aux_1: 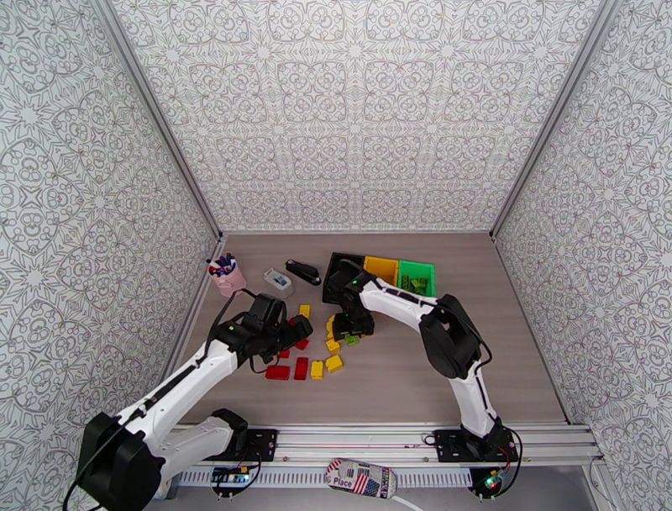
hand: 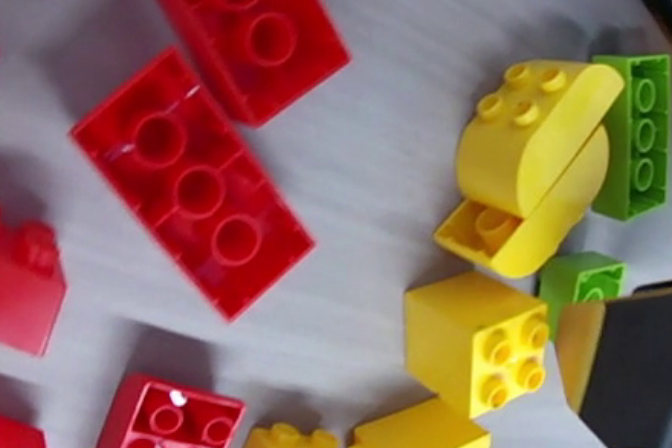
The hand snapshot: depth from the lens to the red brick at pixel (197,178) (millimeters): 157
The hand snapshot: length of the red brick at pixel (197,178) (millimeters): 63
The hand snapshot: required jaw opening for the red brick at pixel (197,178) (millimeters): 31
